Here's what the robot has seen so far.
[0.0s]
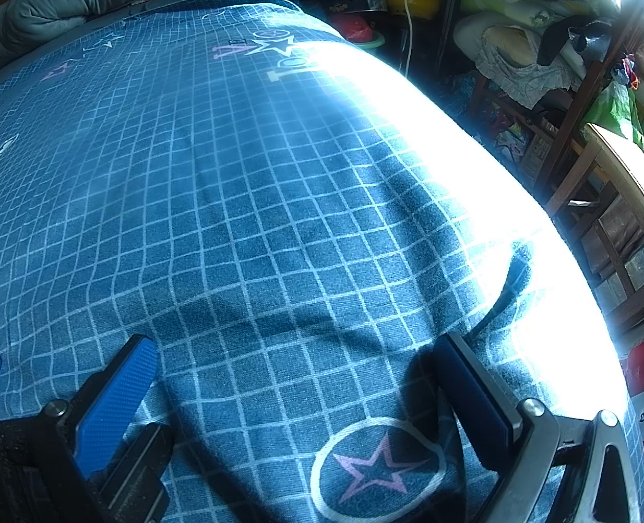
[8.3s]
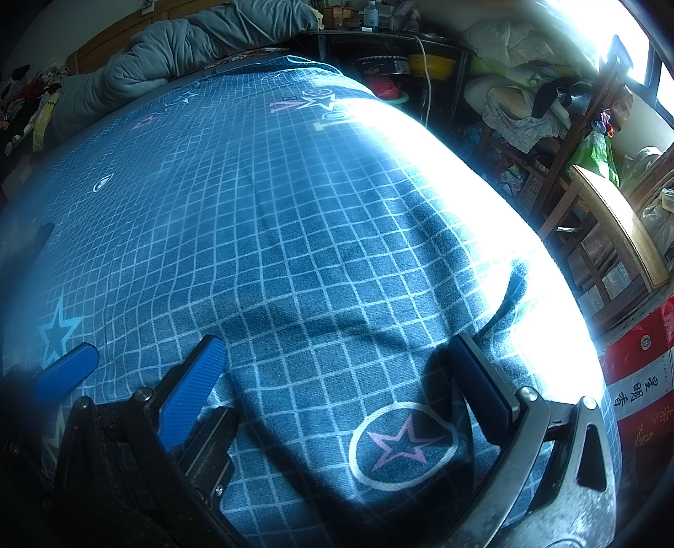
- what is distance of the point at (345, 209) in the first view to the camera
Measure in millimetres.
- Approximately 145 mm
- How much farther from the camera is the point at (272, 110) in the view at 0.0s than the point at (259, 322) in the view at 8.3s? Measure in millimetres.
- 78 mm
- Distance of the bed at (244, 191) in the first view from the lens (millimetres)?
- Approximately 152 mm
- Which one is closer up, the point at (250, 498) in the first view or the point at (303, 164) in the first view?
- The point at (250, 498) in the first view
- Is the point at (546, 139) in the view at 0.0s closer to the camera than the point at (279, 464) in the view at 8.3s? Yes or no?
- No
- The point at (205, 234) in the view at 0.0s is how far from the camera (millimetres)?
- Approximately 136 mm
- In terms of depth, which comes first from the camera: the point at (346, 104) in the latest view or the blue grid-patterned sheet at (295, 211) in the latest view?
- The blue grid-patterned sheet at (295, 211) in the latest view
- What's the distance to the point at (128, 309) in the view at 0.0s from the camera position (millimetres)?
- Approximately 113 mm
